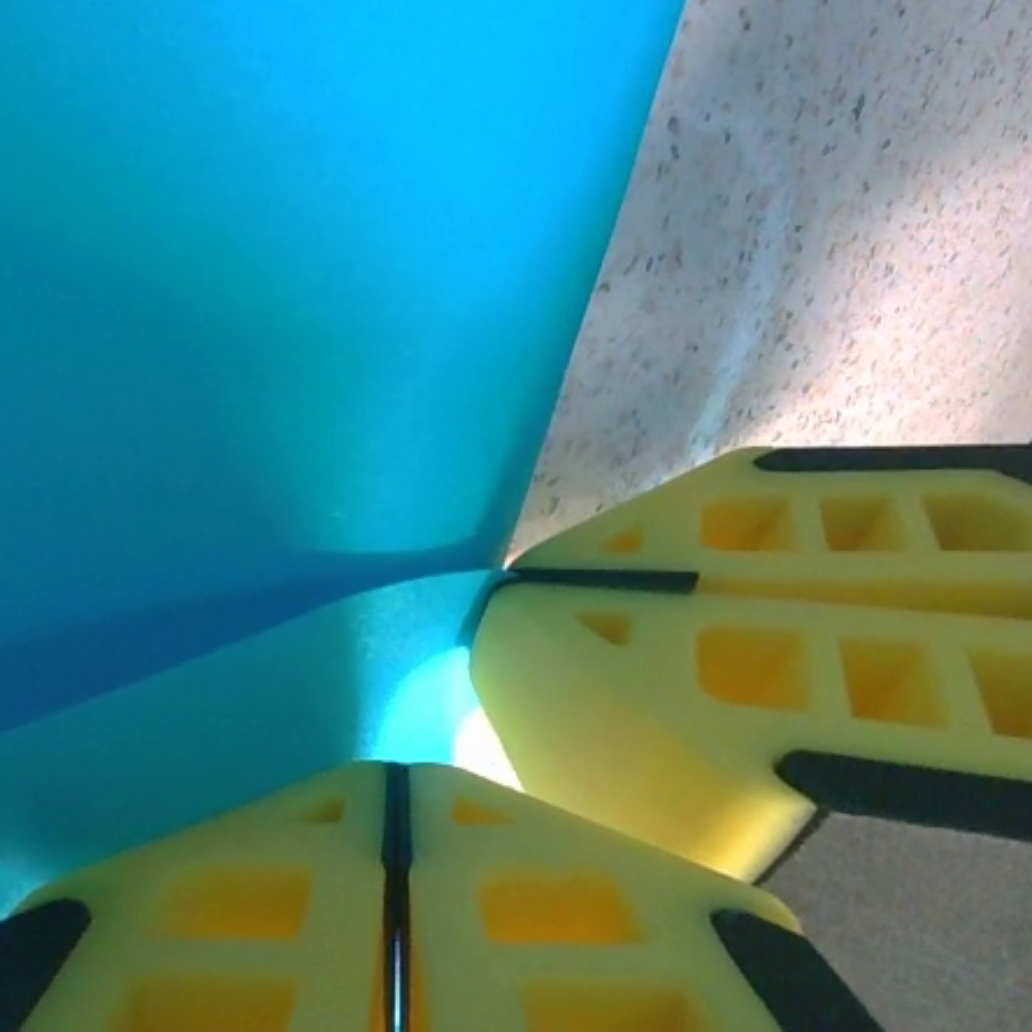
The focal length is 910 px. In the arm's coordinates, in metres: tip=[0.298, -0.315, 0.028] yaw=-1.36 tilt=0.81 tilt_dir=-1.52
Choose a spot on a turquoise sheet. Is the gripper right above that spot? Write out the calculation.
Turquoise sheet: at (119, 275)
Spot straight below the gripper: (340, 756)
Gap right in the image ≈ -0.014 m
Gap up in the image ≈ 0.058 m
Image right, in the arm's axes = (cos(yaw), sin(yaw)) = (cos(-1.36), sin(-1.36)) = (0.209, -0.978)
Image up, in the arm's axes = (-sin(yaw), cos(yaw)) = (0.978, 0.209)
Move = gap right · image right + gap up · image up = -0.014 · (0.209, -0.978) + 0.058 · (0.978, 0.209) = (0.054, 0.026) m
Target = tip + move = (0.298, -0.315) + (0.054, 0.026) = (0.352, -0.289) m
Distance to move = √(0.054² + 0.026²) = 0.060 m
Lined up (within 0.02 m)? 0.060 ≥ 0.02, so no
